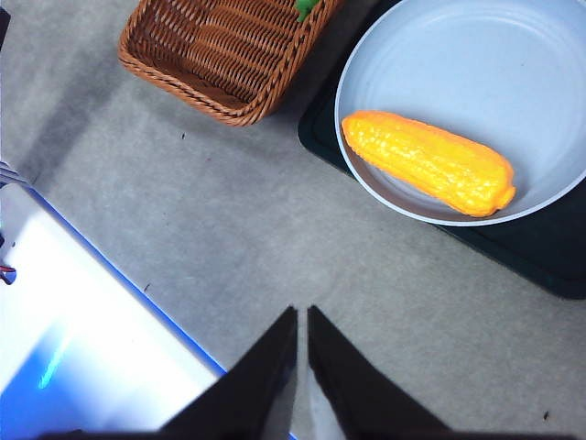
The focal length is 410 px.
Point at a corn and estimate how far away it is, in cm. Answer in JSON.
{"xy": [428, 162], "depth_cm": 29.2}
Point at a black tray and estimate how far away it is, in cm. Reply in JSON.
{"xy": [540, 258], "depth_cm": 29.0}
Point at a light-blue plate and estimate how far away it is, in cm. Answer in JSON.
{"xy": [476, 55], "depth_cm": 33.4}
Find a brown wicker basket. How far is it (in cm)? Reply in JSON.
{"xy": [215, 50], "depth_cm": 43.0}
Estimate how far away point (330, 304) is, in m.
0.340
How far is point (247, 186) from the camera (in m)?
0.394
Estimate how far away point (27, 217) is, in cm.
49.0
